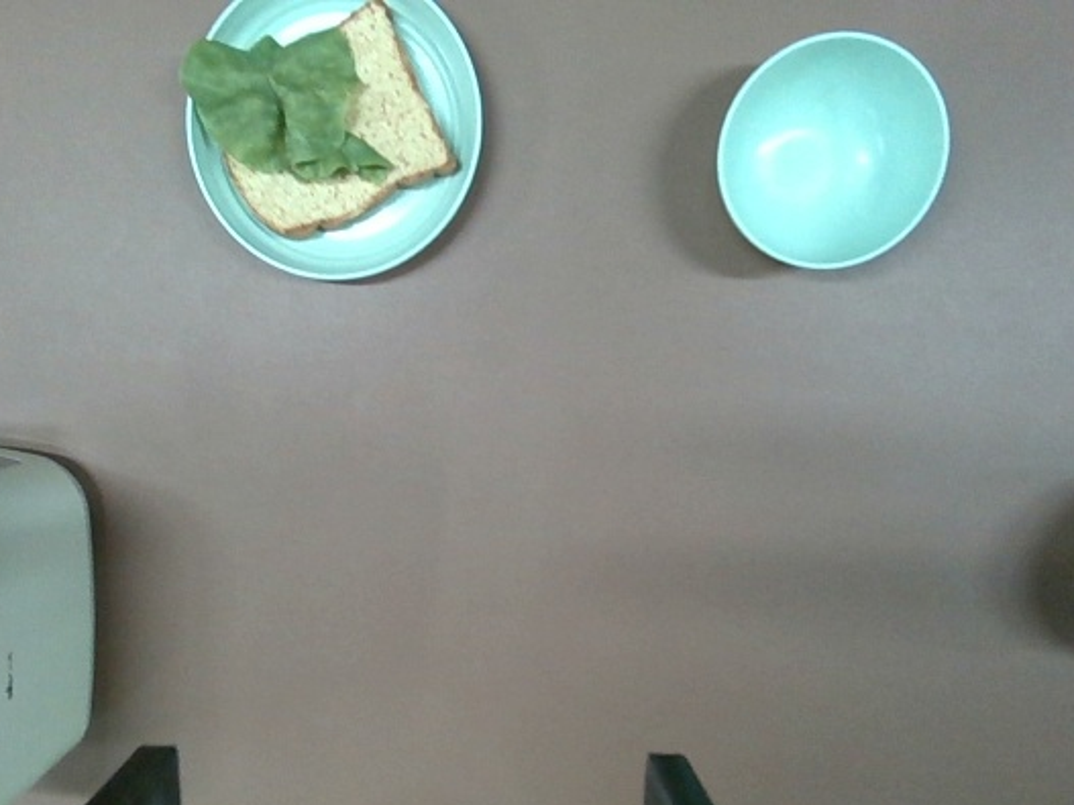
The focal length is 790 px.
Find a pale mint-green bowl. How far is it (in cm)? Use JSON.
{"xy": [834, 141], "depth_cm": 51.4}
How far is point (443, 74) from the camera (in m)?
0.526
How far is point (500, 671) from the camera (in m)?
0.613
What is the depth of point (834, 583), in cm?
58.0
